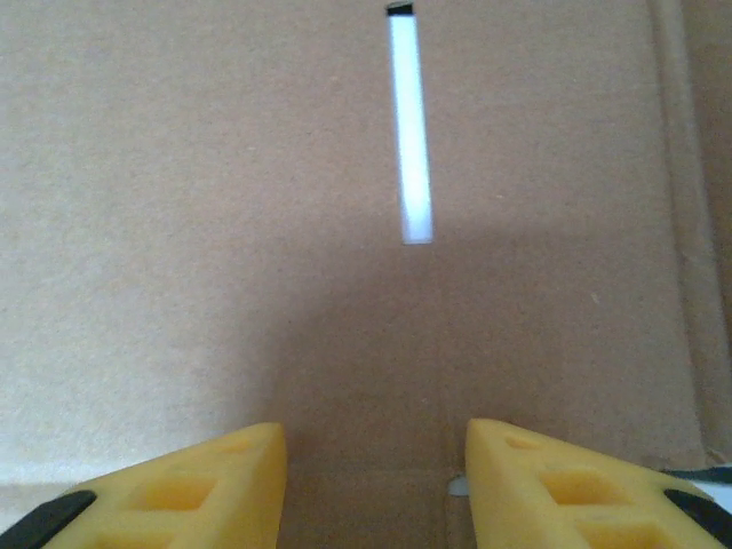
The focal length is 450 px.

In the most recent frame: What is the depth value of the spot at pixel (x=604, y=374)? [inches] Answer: The camera is separated from the spot at pixel (x=604, y=374) by 3.7 inches.
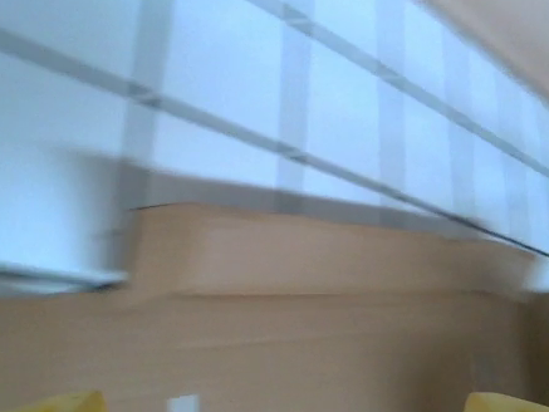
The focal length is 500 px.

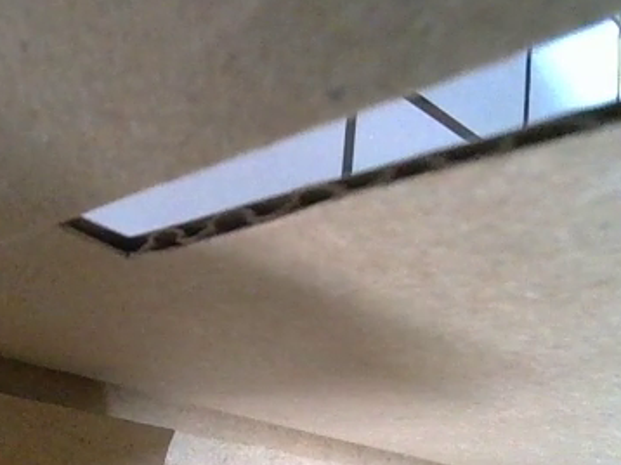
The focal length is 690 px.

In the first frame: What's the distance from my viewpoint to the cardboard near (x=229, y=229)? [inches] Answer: The distance from the camera to the cardboard near (x=229, y=229) is 4.2 inches.
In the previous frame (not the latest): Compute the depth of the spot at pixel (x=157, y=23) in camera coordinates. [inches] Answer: Seen from the camera, the spot at pixel (x=157, y=23) lies at a depth of 10.8 inches.
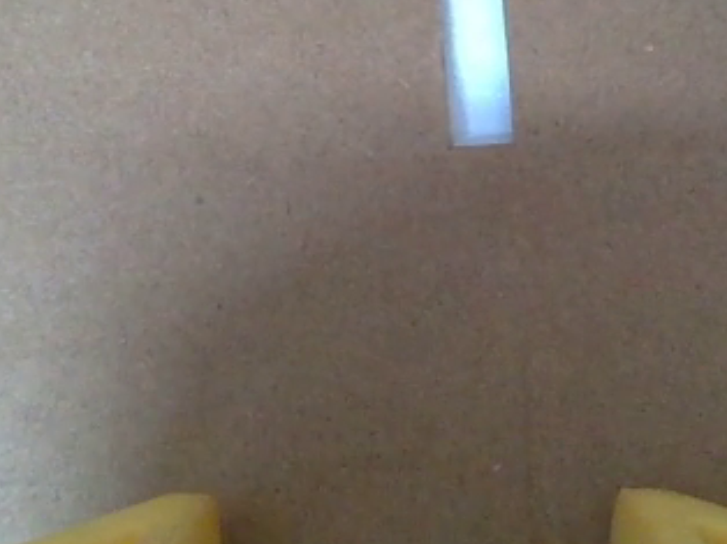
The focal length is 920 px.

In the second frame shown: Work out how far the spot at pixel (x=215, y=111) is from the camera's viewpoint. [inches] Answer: Looking through the camera, the spot at pixel (x=215, y=111) is about 11.2 inches away.
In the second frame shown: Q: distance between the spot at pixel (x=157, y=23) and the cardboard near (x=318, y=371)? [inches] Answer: The distance separating the spot at pixel (x=157, y=23) and the cardboard near (x=318, y=371) is roughly 8.5 inches.
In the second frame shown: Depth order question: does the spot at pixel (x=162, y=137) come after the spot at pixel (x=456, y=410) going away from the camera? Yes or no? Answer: no
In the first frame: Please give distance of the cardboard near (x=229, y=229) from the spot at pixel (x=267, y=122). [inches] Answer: Taking depth into account, the cardboard near (x=229, y=229) and the spot at pixel (x=267, y=122) are 1.1 inches apart.
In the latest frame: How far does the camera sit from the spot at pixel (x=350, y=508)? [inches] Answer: The spot at pixel (x=350, y=508) lies at roughly 3.9 inches from the camera.
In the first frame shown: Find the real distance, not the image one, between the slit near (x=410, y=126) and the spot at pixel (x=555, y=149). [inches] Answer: Measured in 3D, the distance from the slit near (x=410, y=126) to the spot at pixel (x=555, y=149) is 1.3 inches.
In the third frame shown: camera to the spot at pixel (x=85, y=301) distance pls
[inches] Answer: The spot at pixel (x=85, y=301) is at a depth of 2.5 inches.
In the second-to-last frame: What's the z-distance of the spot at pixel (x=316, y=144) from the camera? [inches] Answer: In camera coordinates, the spot at pixel (x=316, y=144) has a depth of 6.2 inches.
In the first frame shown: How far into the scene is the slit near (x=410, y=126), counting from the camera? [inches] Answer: The slit near (x=410, y=126) sits 4.1 inches from the camera.
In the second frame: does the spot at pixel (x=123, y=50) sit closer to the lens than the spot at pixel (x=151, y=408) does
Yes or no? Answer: no
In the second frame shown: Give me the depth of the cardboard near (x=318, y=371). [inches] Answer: The depth of the cardboard near (x=318, y=371) is 11.4 inches.
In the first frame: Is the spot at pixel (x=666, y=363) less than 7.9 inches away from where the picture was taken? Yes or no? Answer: yes
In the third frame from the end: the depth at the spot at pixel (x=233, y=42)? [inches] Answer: The scene depth at the spot at pixel (x=233, y=42) is 12.0 inches.
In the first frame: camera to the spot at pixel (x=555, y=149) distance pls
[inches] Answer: The camera is separated from the spot at pixel (x=555, y=149) by 4.0 inches.
